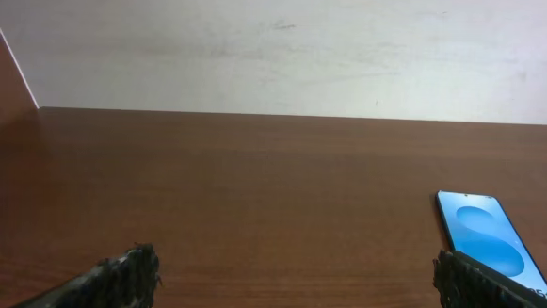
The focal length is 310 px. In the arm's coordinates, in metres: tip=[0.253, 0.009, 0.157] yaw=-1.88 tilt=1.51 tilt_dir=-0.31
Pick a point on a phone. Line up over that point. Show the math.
Phone: at (482, 235)
Spot straight below the gripper: below the image
Offset right in the image ~ 0.202 m
Offset up in the image ~ 0.183 m
Image right, in the arm's axes = (cos(yaw), sin(yaw)) = (cos(-1.88), sin(-1.88)) = (-0.304, -0.953)
Image up, in the arm's axes = (-sin(yaw), cos(yaw)) = (0.953, -0.304)
Move = offset right * image right + offset up * image up = 0.202 * (-0.304, -0.953) + 0.183 * (0.953, -0.304) = (0.113, -0.248) m
New position = tip + move = (0.253, 0.009) + (0.113, -0.248) = (0.366, -0.239) m
Length of the move = sqrt(0.113**2 + (-0.248)**2) = 0.273 m
Lined up before moving (within 0.02 m)? 0.273 >= 0.02, so no
